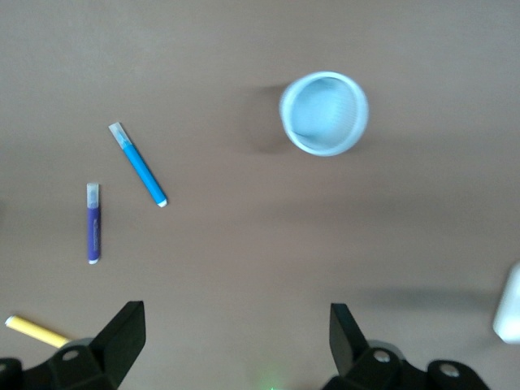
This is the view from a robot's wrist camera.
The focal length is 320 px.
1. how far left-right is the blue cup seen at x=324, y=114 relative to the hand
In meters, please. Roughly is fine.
Right: 0.10 m.
